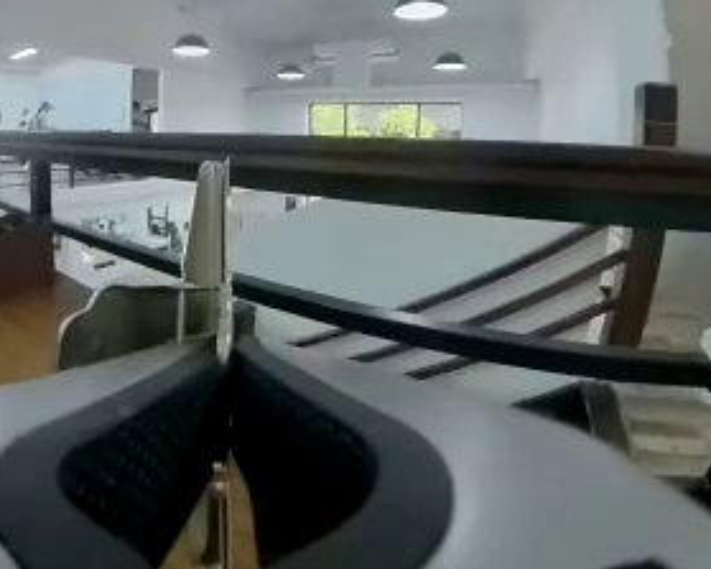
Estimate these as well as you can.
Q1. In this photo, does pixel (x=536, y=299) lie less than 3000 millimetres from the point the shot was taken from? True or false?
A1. True

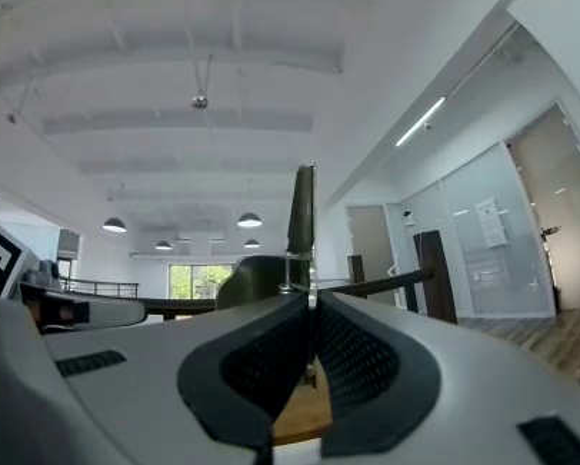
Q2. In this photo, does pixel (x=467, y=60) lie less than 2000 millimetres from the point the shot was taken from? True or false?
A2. True

